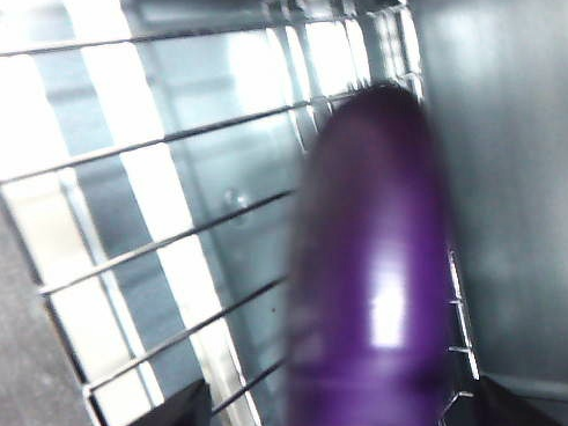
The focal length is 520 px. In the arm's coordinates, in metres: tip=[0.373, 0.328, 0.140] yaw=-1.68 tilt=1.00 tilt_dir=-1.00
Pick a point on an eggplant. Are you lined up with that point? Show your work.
Eggplant: pixel (369, 287)
Spot straight below the gripper: (345, 394)
Gap right in the image: about -0.008 m (measured in the arm's xy plane; from this camera angle, the point appears right of the landing spot)
Gap up in the image: about 0.023 m
Image right, in the arm's axes = (cos(yaw), sin(yaw)) = (cos(-1.68), sin(-1.68)) = (-0.109, -0.994)
Image up, in the arm's axes = (-sin(yaw), cos(yaw)) = (0.994, -0.109)
Move = gap right * image right + gap up * image up = -0.008 * (-0.109, -0.994) + 0.023 * (0.994, -0.109) = (0.024, 0.005) m
Target = tip + move = (0.373, 0.328) + (0.024, 0.005) = (0.397, 0.333) m
Length of the move = sqrt(0.024^2 + 0.005^2) = 0.025 m
Lined up (within 0.02 m)? 0.025 >= 0.02, so no
